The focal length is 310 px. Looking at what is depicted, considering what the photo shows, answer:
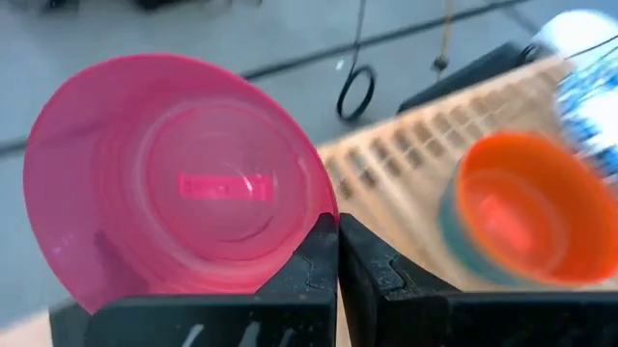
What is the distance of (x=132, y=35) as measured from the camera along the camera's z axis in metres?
1.799

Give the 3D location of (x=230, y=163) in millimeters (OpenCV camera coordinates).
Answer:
(-37, -6, 142)

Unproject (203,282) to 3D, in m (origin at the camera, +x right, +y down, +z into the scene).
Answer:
(-0.051, 0.050, 0.145)

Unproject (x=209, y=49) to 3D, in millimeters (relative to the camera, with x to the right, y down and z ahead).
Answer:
(-616, -763, 1867)

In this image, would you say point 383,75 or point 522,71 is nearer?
point 522,71

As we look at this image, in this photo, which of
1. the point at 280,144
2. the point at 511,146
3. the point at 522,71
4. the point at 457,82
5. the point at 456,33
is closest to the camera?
the point at 280,144

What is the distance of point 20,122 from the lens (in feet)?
4.570

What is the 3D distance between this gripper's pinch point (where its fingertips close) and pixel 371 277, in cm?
4.4

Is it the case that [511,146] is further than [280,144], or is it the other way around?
[511,146]

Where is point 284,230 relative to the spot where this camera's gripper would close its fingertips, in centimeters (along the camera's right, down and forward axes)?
(-2.2, 0.5, 3.1)

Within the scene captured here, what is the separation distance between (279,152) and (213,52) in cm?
196.3

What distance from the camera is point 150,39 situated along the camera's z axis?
182.0 centimetres

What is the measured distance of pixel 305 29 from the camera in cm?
207.4

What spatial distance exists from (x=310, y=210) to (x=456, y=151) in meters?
0.233

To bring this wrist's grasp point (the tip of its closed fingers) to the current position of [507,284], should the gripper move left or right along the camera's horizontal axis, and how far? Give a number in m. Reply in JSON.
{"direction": "right", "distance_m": 0.133}

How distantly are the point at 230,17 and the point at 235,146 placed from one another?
2.235 metres

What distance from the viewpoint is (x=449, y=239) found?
0.817 ft

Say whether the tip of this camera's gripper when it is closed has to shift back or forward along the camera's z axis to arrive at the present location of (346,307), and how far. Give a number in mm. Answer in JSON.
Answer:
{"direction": "back", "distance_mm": 19}

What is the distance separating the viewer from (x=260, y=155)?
138mm

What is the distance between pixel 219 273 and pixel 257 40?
80.82 inches

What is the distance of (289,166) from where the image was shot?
5.35 inches

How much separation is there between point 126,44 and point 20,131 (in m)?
0.707

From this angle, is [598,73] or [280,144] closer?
[280,144]

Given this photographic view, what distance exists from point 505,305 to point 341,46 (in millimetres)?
2165

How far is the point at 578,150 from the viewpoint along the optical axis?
0.282 metres

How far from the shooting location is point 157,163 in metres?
0.145

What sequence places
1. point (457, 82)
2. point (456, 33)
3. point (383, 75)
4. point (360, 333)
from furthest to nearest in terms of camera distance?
point (456, 33)
point (383, 75)
point (457, 82)
point (360, 333)
